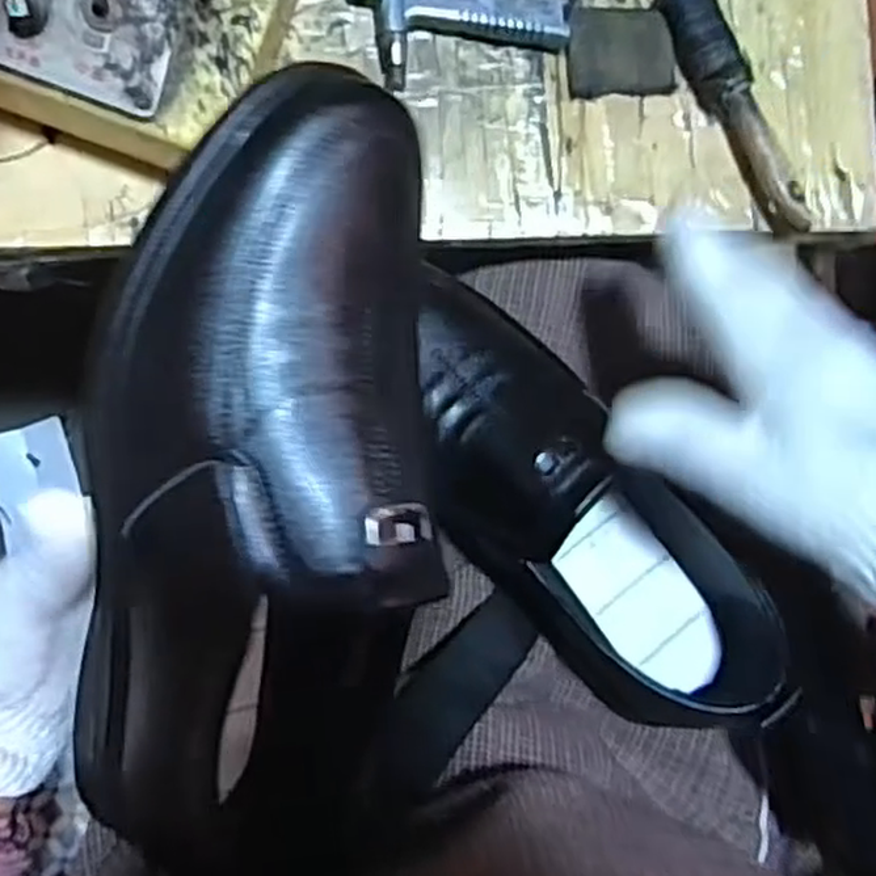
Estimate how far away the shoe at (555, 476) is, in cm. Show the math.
Edges: (424, 283), (789, 704)
True size parallel to the image plane: about 25.3 cm
Apparent size = sqrt((789 - 424)^2 + (704 - 283)^2) = 557 px
Focal length: about 900 px
Depth = focal length * true size / apparent size = 900 * 25.3 / 557 = 40.9 cm
